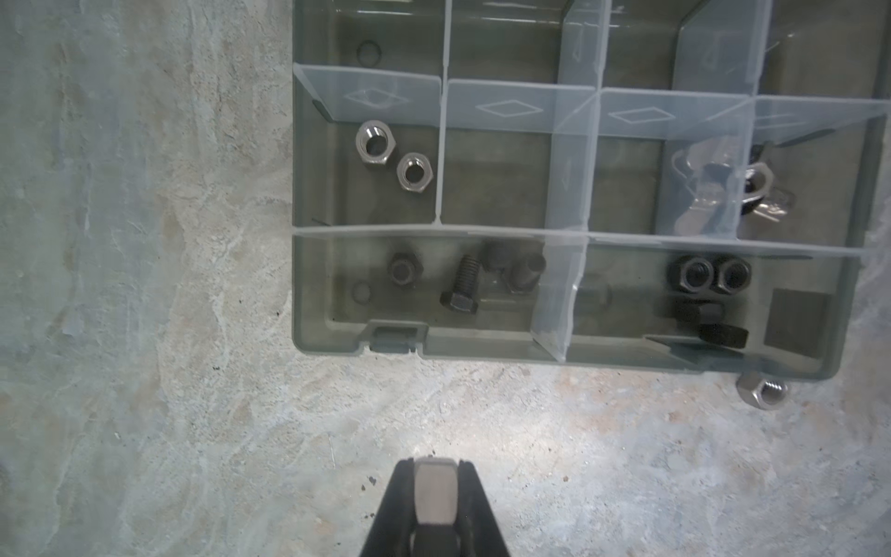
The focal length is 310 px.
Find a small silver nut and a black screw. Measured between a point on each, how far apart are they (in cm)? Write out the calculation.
Small silver nut: pixel (762, 391), depth ≈ 21.7 cm
Black screw: pixel (456, 300), depth ≈ 19.1 cm
Gap in the image plane ≈ 22.4 cm
Depth gap = 21.7 - 19.1 = 2.6 cm
Distance = √(gap in the image plane² + depth gap²) = √(22.4² + 2.6²) = 22.6 cm
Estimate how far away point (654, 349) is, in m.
0.196
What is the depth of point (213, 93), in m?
0.202
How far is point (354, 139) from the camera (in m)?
0.204
